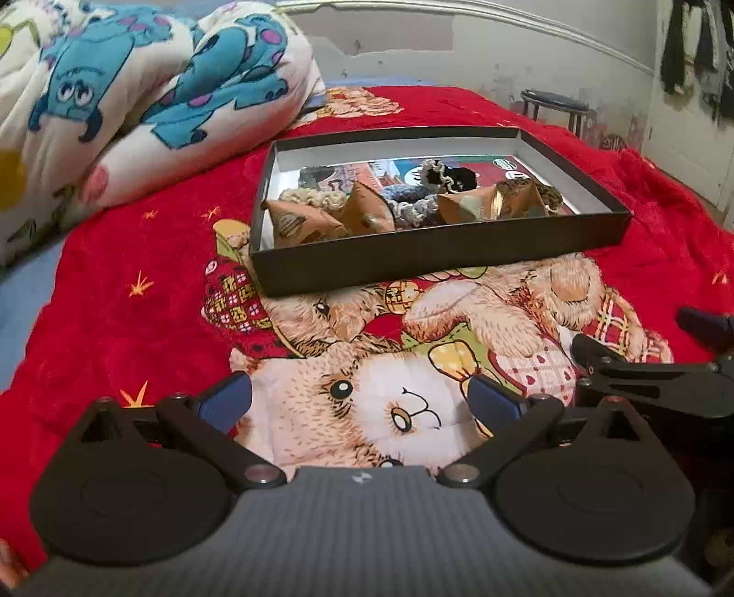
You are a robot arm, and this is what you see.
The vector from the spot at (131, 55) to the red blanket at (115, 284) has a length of 333 millimetres.
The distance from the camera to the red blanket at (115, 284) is 224 millimetres.
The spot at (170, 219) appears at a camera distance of 316 millimetres.
